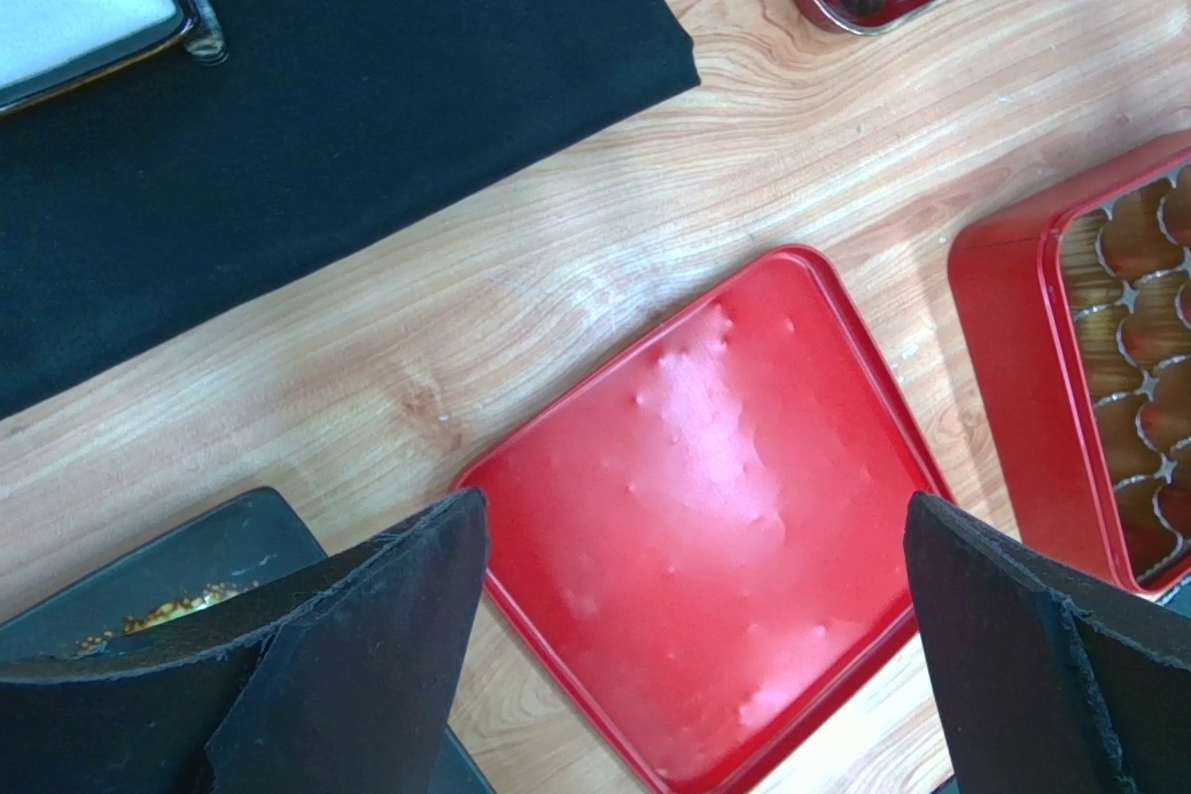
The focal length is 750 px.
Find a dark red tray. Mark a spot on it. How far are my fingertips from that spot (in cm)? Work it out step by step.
Where the fingertips would meet: at (695, 515), depth ≈ 14.9 cm
Dark red tray: at (701, 489), depth ≈ 30.8 cm
Ahead = object depth − fingertip depth = 30.8 − 14.9 = 15.9 cm
Right of the fingertips ≈ 0.2 cm
Down from the fingertips ≈ 1.0 cm
Straight-line distance = √(ahead² + right² + down²) = √(15.9² + 0.2² + 1.0²) = 15.9 cm
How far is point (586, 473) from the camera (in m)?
0.288
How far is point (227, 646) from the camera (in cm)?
7.2
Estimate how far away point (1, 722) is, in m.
0.046
